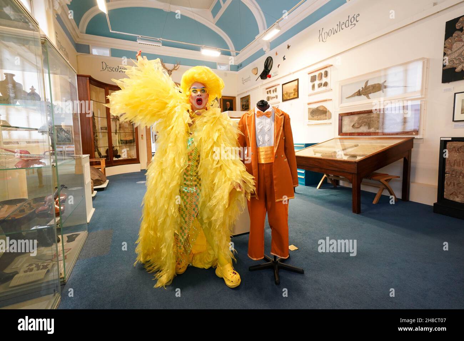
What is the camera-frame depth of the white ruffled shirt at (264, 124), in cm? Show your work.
Edge pixels: (270, 106), (270, 146)
Actual size across the view ~ 34.9 cm
Size in the image = 146 - 106 = 40 px
Focal length ~ 220 px
Depth = focal length * actual size / size in the image = 220 * 34.9 / 40 = 191.9 cm
